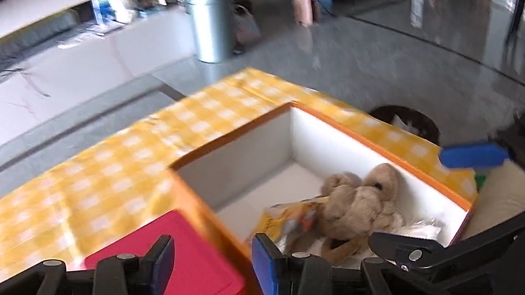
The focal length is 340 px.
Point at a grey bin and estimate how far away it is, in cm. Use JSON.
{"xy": [210, 6], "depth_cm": 164.8}
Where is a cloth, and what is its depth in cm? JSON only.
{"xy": [114, 187], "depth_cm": 53.0}
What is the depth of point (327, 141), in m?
0.44
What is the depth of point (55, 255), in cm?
43.4
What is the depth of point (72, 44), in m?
1.62
